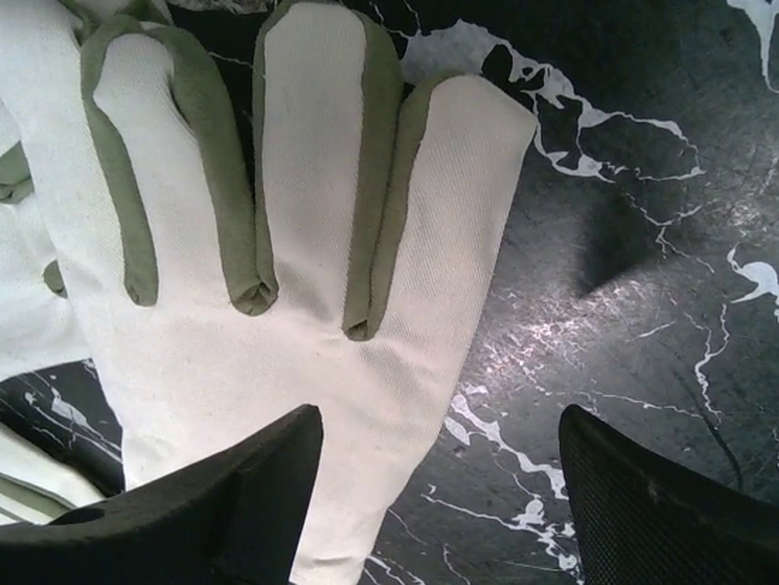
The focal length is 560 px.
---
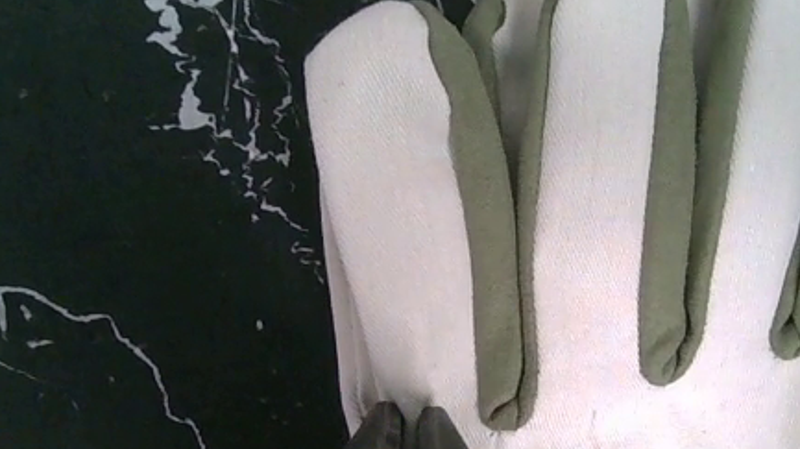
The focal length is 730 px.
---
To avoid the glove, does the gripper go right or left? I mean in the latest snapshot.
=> left
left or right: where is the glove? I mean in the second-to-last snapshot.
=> left
